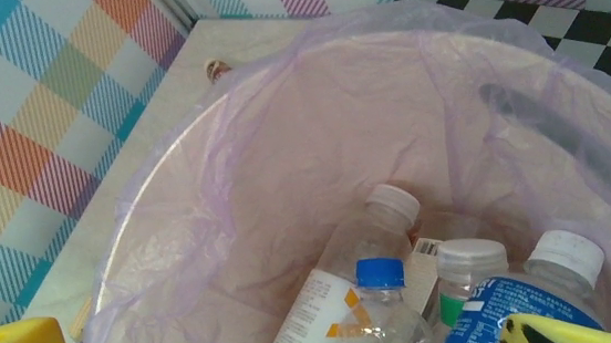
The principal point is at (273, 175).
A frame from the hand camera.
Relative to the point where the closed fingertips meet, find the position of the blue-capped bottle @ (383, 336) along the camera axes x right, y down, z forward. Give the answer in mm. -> (65, 63, 170)
